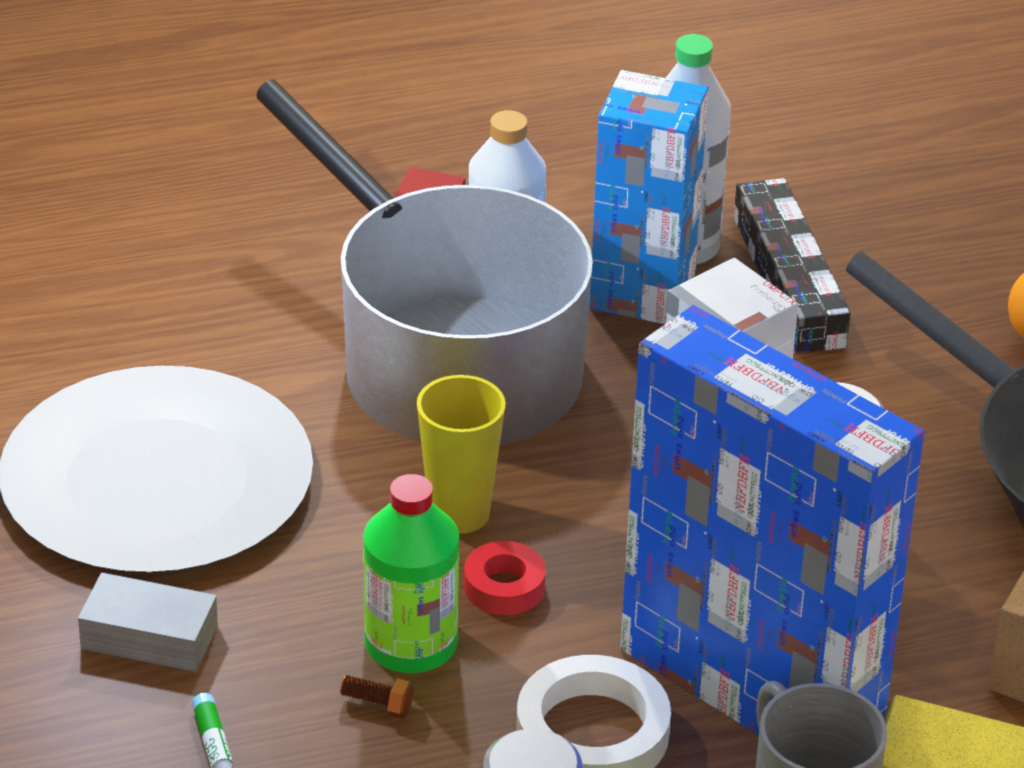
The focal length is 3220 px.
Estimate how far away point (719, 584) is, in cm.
227.0
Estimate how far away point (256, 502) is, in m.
2.491
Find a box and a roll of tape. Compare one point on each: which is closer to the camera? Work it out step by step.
Box: pixel (647, 194), depth ≈ 261.0 cm
Roll of tape: pixel (607, 684), depth ≈ 234.2 cm
Compare the depths: 234.2 < 261.0
Answer: roll of tape
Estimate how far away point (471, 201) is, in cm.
264.5
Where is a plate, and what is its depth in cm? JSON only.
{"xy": [155, 468], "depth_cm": 252.7}
